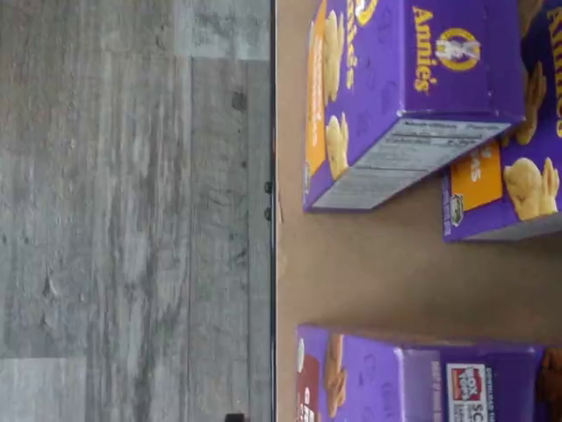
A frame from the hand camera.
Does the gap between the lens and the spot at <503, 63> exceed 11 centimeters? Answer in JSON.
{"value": true}
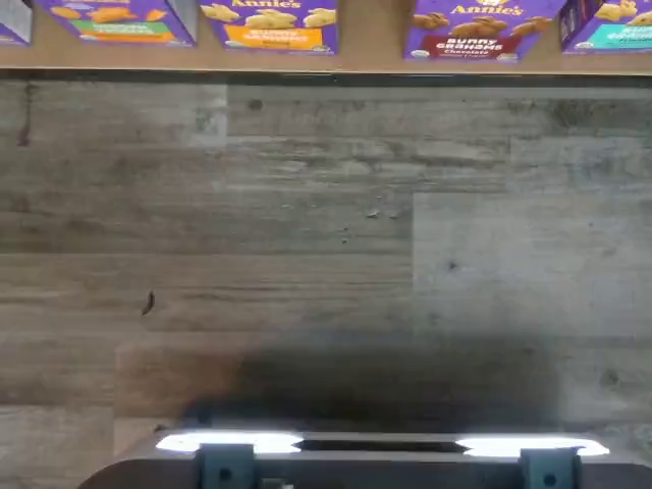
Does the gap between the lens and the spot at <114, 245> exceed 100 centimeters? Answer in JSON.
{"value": false}
